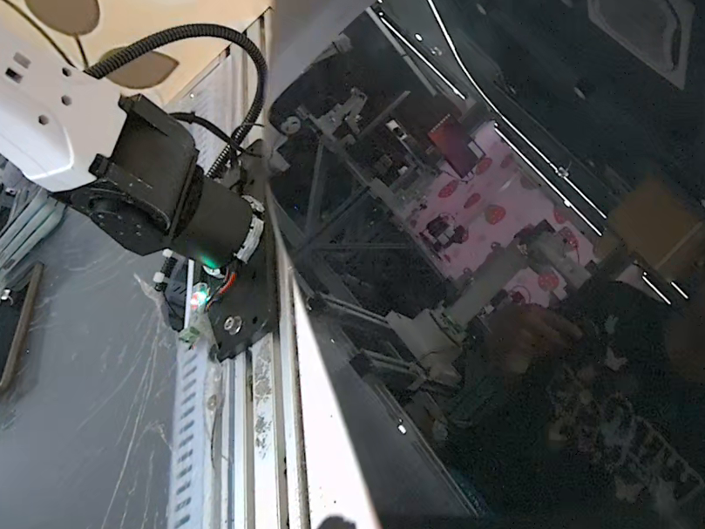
Question: Is the surface at column 128, row 23 set back farther from the camera than the surface at column 296, row 417? (Y/N)
Answer: Y

Question: What's the distance from my viewpoint to the surface at column 174, row 146, in centimetres?
Answer: 46.6 cm

Question: Who is nearer to the camera, the surface at column 241, row 403 or the surface at column 60, row 438?
Answer: the surface at column 241, row 403

Question: Report the depth value at the surface at column 110, row 504. (in centimetres)
Answer: 53.1 cm

Question: Depth estimate for the surface at column 179, row 378, please. (in centimetres)
Answer: 53.1 cm

